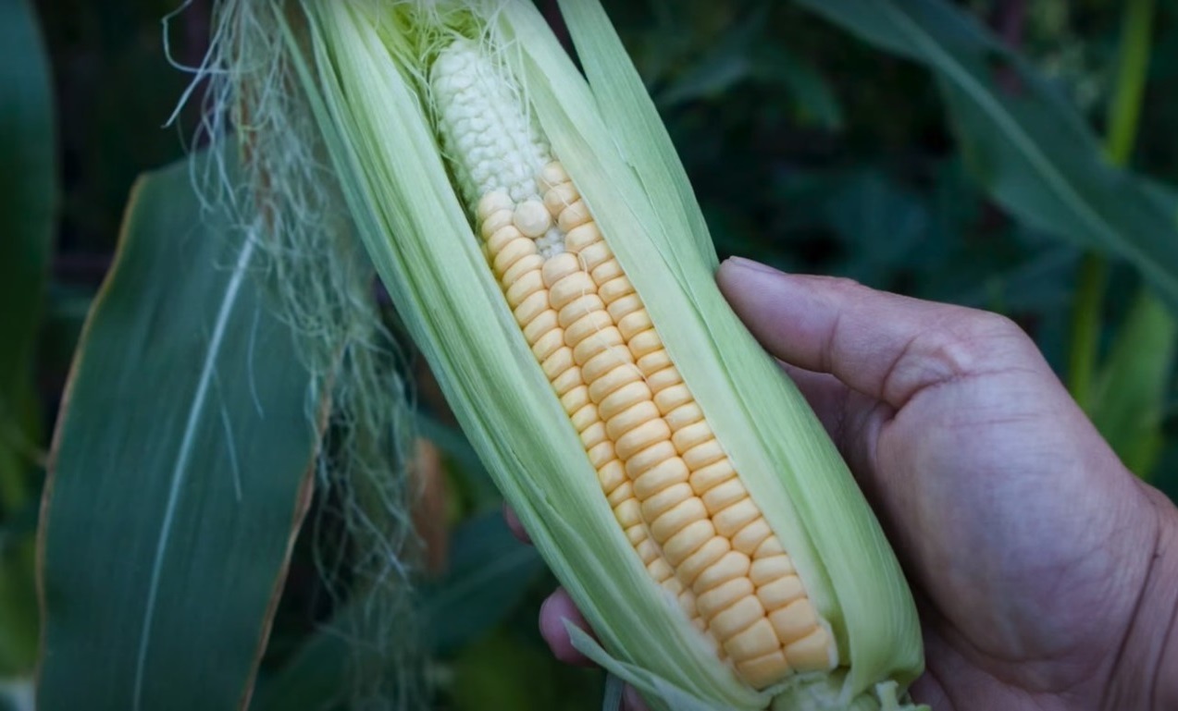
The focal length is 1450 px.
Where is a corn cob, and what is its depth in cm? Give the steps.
Pixel: (625, 384)
Opposite edges: (440, 55), (785, 676)
Apparent span = √((785 − 440)² + (676 − 55)²) = 710 px
Real span ≈ 16.5 cm
Depth = focal length × real span ÷ apparent span = 1450 × 16.5 ÷ 710 = 33.7 cm
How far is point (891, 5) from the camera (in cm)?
49.2
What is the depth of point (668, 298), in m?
0.340
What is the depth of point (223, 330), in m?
0.403
